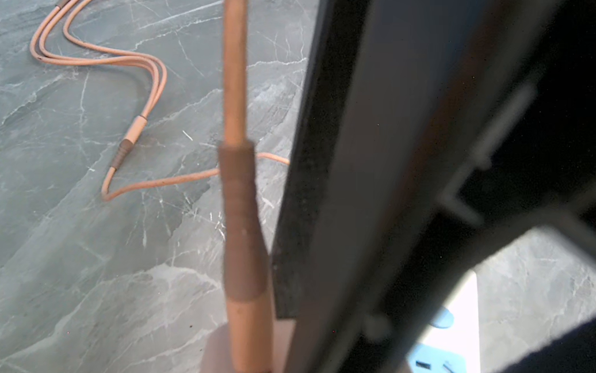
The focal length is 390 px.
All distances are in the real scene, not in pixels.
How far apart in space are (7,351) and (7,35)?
257 millimetres

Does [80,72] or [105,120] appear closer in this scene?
[105,120]

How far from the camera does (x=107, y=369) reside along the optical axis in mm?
217

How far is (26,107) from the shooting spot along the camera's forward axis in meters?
0.305

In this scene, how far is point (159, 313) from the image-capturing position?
23.5 centimetres

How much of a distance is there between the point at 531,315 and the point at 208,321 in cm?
21.6

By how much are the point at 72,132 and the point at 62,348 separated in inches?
5.92

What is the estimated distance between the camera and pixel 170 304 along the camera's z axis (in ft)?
0.783

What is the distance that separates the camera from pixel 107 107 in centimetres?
31.3

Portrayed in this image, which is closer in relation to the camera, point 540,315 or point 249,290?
point 249,290

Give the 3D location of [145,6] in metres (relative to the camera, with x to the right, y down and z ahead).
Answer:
(-0.147, -0.162, 0.384)

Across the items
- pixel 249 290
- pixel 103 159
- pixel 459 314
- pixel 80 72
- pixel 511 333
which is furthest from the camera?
pixel 80 72

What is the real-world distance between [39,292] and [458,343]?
0.814 ft

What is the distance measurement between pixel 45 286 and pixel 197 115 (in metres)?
0.155

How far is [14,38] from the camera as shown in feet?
1.118

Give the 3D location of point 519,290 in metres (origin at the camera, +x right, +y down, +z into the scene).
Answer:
(0.157, 0.069, 0.268)

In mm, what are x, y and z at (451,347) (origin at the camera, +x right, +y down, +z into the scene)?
(87, 85, 214)

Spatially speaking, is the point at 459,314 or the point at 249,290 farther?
the point at 459,314

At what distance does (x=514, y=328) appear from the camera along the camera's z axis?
0.831 ft

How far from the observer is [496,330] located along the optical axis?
251 millimetres

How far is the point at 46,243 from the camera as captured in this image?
25.1 centimetres

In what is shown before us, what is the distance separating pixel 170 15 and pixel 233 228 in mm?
370

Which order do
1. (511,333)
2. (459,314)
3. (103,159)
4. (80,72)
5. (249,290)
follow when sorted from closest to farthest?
(249,290) < (459,314) < (511,333) < (103,159) < (80,72)
